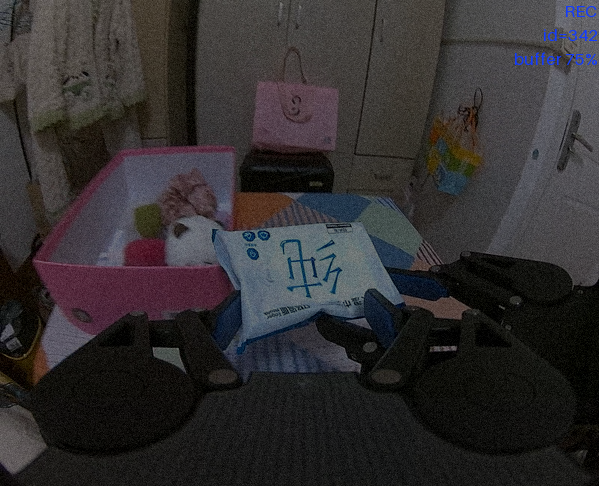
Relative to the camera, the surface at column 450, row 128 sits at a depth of 34.8 in.
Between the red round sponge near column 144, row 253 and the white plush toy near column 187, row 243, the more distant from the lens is the red round sponge.
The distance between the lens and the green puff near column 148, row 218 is 13.0 in.
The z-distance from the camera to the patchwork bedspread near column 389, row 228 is 18.9 in.
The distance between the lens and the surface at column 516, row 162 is 26.0 in.
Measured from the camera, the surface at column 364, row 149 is 48.3 in away.
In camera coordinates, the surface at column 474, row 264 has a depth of 6.4 in.
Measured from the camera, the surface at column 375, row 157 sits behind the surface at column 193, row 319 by 46.1 in.
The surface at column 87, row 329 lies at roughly 8.8 in from the camera.
